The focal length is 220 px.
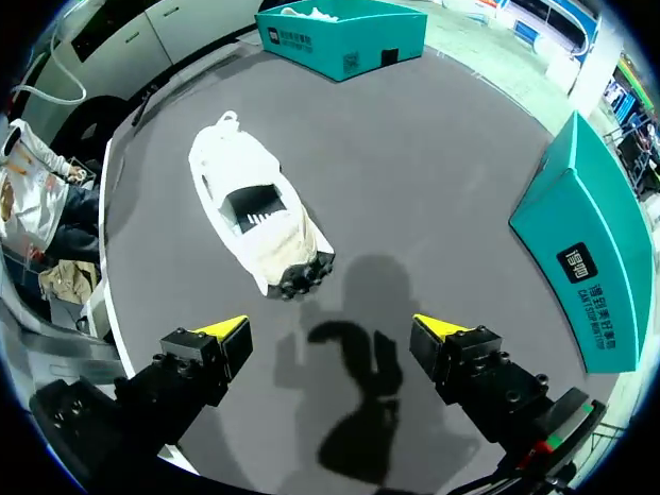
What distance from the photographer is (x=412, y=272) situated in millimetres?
243

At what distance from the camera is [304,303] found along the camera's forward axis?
9.63 inches

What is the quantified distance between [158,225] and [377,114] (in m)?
0.417

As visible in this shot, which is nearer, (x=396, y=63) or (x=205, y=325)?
(x=205, y=325)

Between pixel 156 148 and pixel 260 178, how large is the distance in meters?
0.419

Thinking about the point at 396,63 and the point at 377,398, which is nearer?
the point at 377,398

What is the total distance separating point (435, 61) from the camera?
0.393 metres

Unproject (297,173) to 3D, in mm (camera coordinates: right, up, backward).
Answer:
(-46, 102, -299)

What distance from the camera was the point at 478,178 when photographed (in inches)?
10.75

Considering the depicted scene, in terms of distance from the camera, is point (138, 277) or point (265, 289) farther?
point (138, 277)

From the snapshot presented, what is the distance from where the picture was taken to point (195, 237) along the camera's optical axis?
0.935 ft

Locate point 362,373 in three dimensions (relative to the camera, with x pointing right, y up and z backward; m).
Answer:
(0.035, -0.136, -0.214)

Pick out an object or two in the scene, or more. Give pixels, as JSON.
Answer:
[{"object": "shoe", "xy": [257, 223]}]

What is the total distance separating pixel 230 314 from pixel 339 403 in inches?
6.45

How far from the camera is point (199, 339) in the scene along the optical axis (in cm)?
7.4

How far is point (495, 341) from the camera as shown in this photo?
0.061m

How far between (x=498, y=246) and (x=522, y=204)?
0.280ft

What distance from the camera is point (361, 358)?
220 mm
